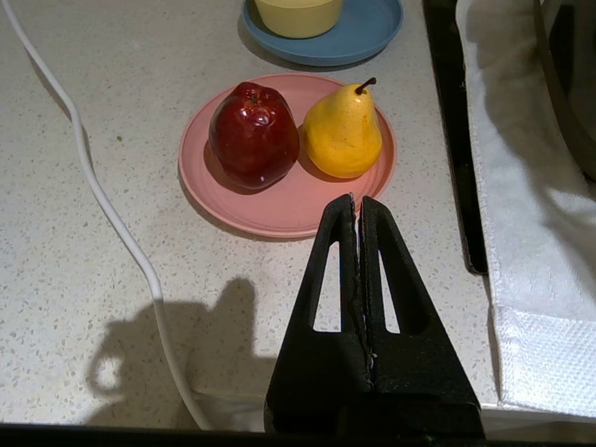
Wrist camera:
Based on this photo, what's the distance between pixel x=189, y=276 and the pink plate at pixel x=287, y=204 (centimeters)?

roughly 10.4 centimeters

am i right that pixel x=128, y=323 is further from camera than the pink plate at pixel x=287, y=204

no

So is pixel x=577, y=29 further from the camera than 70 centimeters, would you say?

no

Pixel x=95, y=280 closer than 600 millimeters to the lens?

yes

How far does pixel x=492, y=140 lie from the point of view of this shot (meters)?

roughly 0.391 meters

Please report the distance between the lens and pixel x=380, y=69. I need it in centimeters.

roughly 46.5 centimeters

